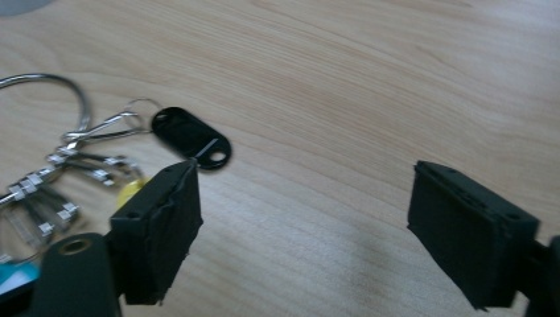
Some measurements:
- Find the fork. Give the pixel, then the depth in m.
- not in the image
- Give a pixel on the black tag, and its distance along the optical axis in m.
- x=192, y=138, 0.14 m
